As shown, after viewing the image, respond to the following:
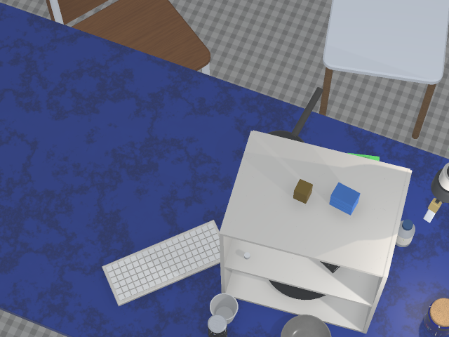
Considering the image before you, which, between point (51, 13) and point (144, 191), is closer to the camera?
point (144, 191)

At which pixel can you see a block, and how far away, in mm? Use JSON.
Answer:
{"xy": [302, 191], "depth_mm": 2575}

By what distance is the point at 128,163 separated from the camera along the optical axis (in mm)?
3189

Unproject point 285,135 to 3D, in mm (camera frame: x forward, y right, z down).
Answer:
(3142, 184, -101)

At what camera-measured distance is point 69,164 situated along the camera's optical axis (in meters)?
3.189

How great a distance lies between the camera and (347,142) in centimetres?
321.2

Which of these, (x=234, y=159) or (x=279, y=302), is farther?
(x=234, y=159)

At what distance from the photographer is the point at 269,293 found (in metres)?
2.989

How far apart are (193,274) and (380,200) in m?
0.673

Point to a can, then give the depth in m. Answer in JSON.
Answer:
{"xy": [217, 326], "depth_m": 2.820}

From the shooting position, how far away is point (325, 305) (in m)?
2.971

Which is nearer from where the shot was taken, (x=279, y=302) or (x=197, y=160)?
(x=279, y=302)

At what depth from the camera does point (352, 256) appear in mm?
2550

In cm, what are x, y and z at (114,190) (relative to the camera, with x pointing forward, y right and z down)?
(314.9, -33.6, 6.7)

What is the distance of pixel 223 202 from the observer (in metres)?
3.128

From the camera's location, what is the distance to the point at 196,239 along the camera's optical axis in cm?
305.8

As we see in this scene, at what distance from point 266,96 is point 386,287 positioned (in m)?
0.722

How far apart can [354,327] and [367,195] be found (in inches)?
19.65

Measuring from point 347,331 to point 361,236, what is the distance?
477 mm
